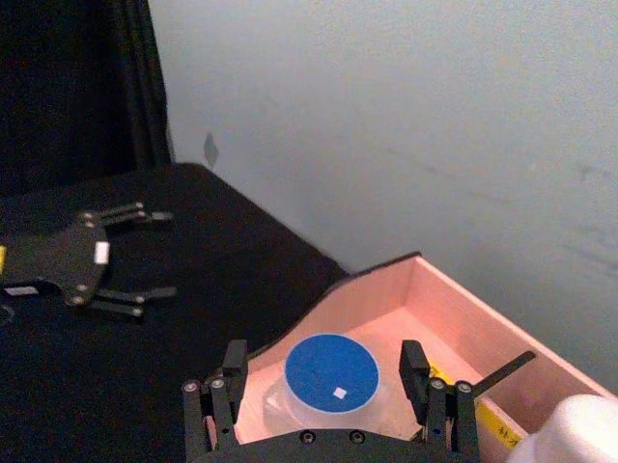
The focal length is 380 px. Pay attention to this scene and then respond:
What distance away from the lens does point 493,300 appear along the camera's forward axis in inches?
13.90

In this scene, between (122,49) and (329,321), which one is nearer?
(329,321)

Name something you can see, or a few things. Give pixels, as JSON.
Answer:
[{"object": "blue lid", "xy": [330, 370]}]

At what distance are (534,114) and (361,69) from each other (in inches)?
7.07

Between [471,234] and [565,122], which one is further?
[471,234]

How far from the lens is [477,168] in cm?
32.6

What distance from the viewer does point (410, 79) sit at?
0.350 meters

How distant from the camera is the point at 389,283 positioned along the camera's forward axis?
1.013 feet

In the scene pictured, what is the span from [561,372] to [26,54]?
0.904 meters

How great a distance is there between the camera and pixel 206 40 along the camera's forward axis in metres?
0.637

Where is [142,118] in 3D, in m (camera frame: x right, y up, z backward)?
(-0.367, 0.254, -0.845)

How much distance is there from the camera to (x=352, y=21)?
1.253 ft

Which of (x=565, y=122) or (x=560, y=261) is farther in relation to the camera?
(x=560, y=261)

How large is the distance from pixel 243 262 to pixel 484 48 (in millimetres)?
374

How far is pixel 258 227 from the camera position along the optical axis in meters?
0.607

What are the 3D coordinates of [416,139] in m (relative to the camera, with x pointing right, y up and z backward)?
(0.106, 0.089, -0.366)

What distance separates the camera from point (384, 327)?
0.317 meters

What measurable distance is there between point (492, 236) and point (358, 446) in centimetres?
28.2
